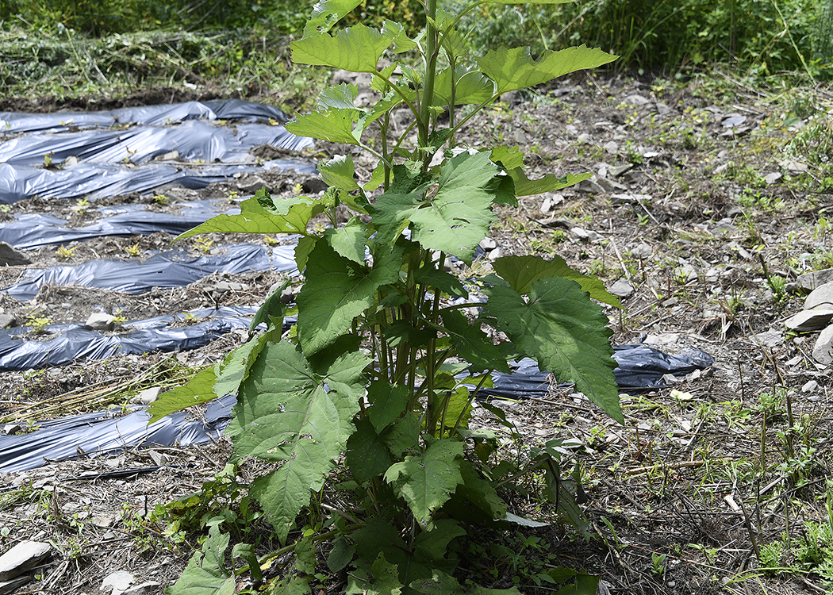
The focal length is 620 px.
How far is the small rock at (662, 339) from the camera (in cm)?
272.3
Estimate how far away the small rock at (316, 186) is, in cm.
433.2
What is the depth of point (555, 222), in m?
3.793
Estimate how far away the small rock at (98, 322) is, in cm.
280.7
